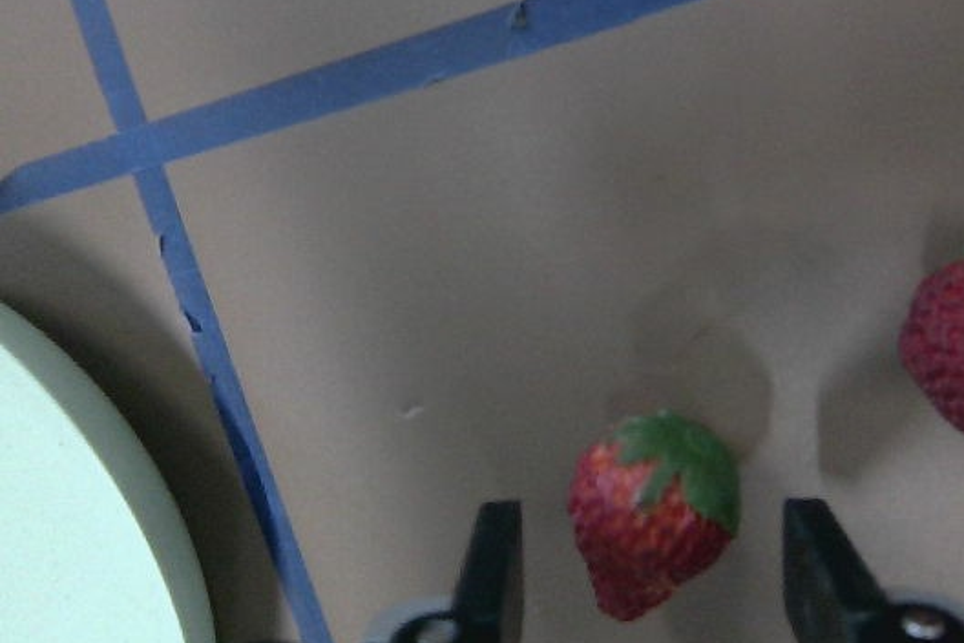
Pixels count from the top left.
**narrower than 2 inches, the strawberry at (654, 486)?
[A] No
[B] Yes**
B

